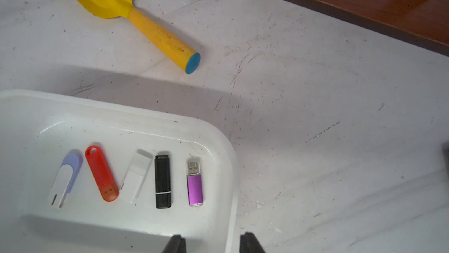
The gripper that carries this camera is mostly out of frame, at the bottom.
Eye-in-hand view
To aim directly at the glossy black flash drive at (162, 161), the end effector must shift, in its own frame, down.
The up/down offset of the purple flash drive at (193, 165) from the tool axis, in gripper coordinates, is 40mm down.
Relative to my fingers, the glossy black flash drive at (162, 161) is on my left.
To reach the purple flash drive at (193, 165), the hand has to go left.
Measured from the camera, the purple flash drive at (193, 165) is 225mm away.
